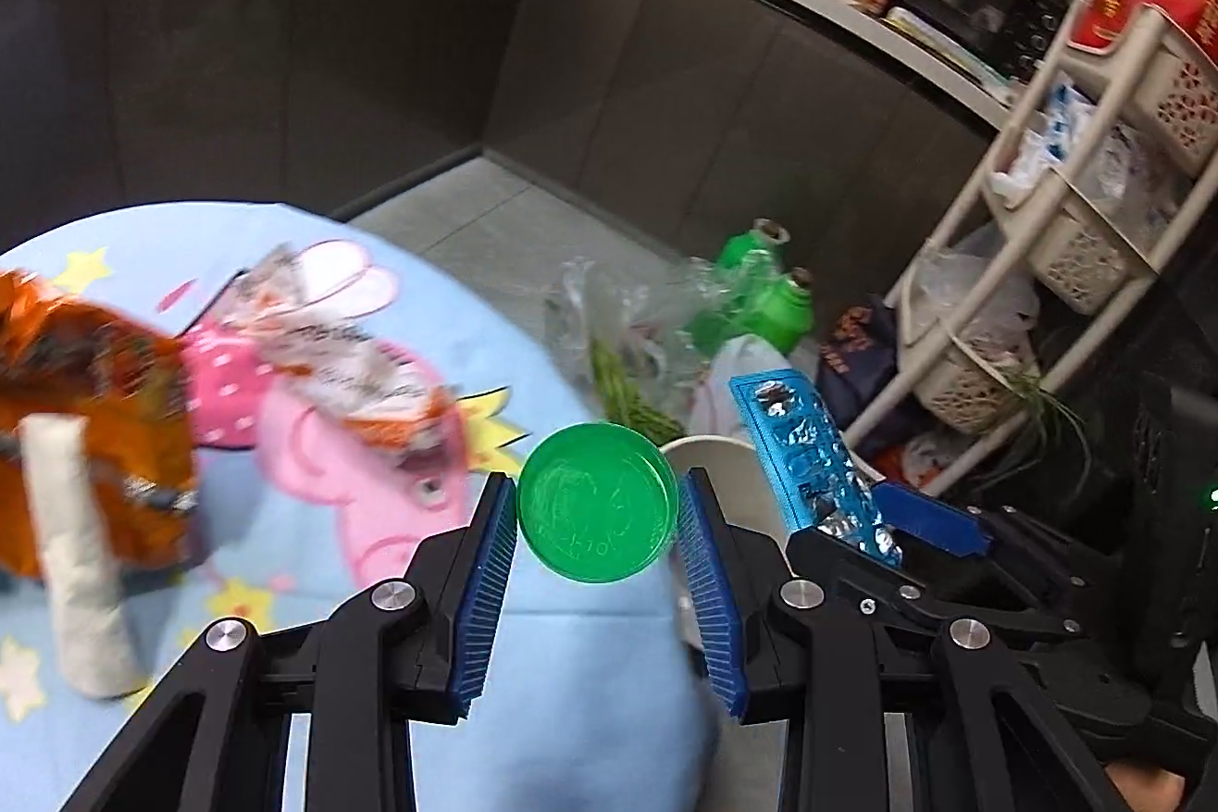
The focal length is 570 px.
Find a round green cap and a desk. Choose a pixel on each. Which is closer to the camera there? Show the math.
Round green cap: at (597, 516), depth ≈ 12.4 cm
Desk: at (553, 766), depth ≈ 19.0 cm
Comparison: 12.4 < 19.0
Closer: round green cap
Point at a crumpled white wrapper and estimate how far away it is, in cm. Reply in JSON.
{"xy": [355, 371], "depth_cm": 25.4}
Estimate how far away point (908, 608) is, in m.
0.136
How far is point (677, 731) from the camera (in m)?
0.217
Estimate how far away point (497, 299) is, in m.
1.200
